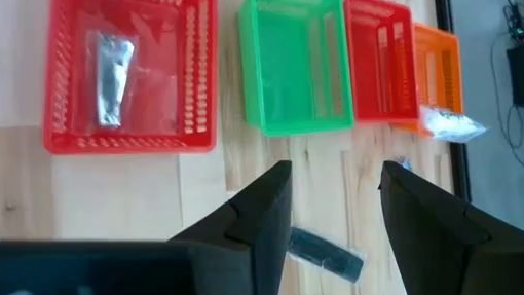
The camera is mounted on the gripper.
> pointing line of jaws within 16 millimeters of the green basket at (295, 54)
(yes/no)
No
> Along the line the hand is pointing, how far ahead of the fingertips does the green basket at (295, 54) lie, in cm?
30 centimeters
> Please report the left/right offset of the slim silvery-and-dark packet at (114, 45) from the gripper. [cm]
Left: 17 centimeters
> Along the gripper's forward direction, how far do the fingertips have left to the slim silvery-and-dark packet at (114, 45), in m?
0.18 meters
